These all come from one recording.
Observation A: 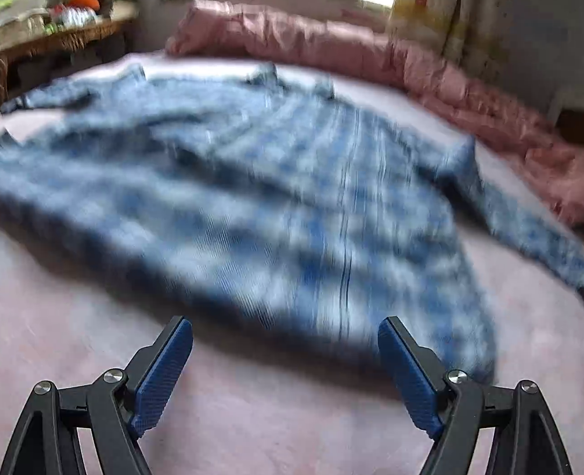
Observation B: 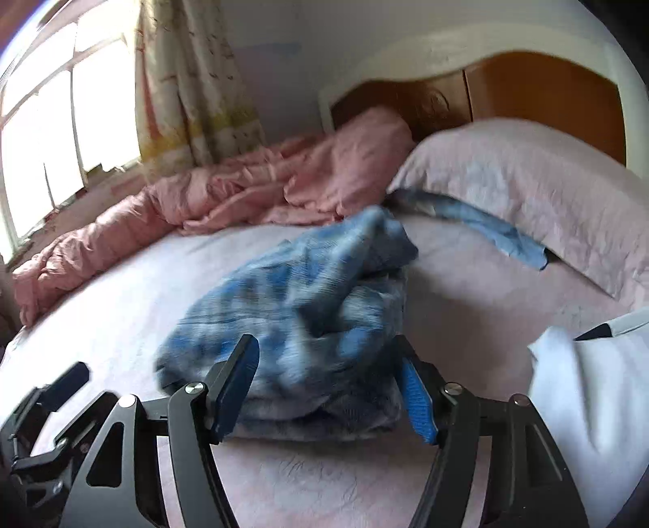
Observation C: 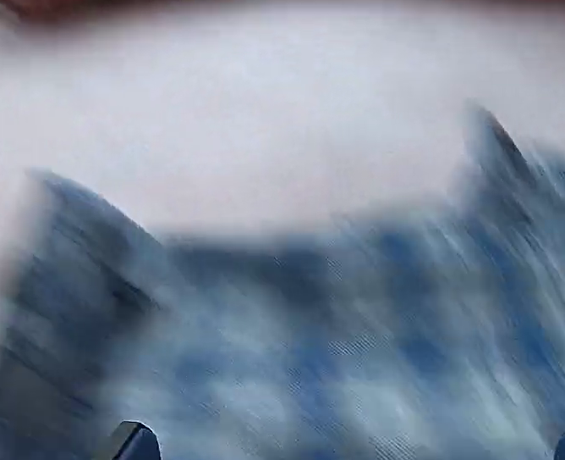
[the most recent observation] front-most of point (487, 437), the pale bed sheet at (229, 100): point (487, 437)
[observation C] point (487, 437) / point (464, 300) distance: 63 mm
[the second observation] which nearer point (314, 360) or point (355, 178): point (314, 360)
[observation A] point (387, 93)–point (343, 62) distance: 196 mm
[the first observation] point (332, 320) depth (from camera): 133 mm
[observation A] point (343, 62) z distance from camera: 839 mm
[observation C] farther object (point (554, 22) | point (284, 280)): point (554, 22)
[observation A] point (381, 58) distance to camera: 826 mm
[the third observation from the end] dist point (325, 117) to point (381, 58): 635 mm
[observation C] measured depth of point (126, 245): 233 mm
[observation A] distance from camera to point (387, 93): 810 mm
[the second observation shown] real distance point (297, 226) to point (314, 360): 433 mm
